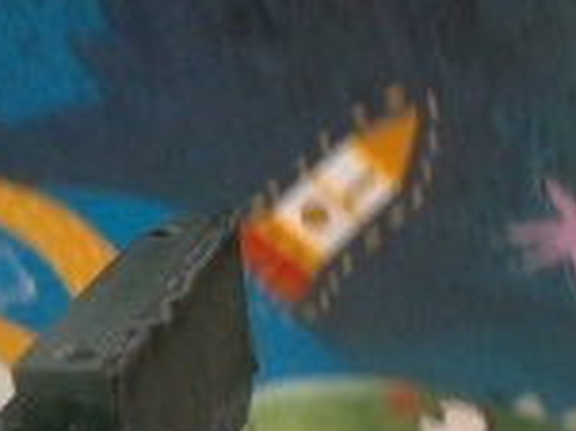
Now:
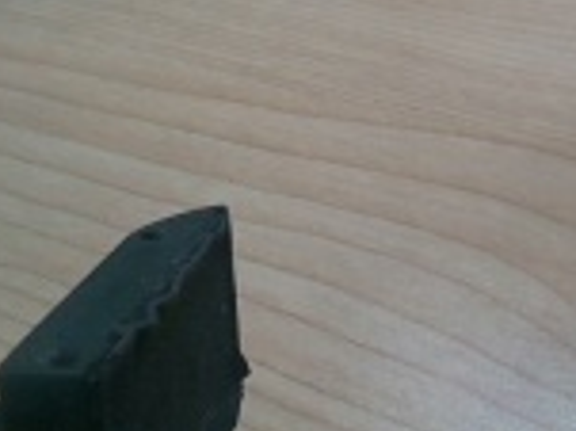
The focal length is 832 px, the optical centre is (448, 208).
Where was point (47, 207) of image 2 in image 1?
out of view
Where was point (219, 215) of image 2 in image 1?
on the gripper
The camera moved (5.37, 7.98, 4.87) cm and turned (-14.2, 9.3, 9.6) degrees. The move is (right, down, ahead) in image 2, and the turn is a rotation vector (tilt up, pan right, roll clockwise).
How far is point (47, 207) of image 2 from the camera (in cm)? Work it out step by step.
In image 1: out of view, so can't triangulate
Estimated depth ≈ 18.8 cm
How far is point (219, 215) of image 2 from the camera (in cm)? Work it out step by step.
In image 1: it moves with the camera, so can't triangulate
Estimated depth ≈ 9.2 cm
